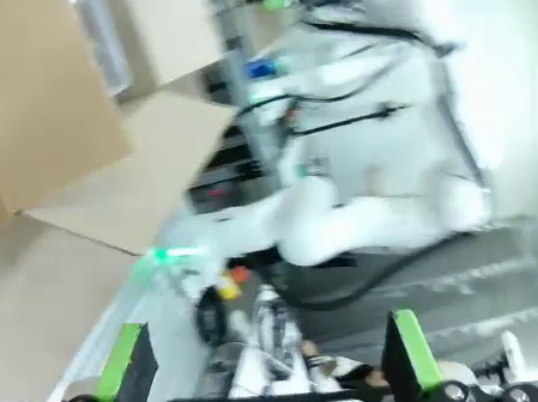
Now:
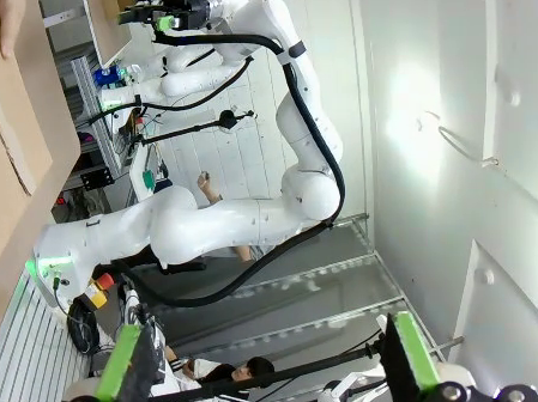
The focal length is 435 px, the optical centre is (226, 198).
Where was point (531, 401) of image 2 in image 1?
on the gripper
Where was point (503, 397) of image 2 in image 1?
on the gripper
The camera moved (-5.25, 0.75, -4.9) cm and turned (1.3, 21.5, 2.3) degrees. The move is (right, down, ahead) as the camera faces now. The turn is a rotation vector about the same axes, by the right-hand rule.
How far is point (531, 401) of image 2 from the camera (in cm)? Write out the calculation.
Match in image 1: it moves with the camera, so can't triangulate
Depth by eye ≈ 7.7 cm
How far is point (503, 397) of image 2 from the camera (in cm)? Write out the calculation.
Match in image 1: it moves with the camera, so can't triangulate
Depth by eye ≈ 8.2 cm
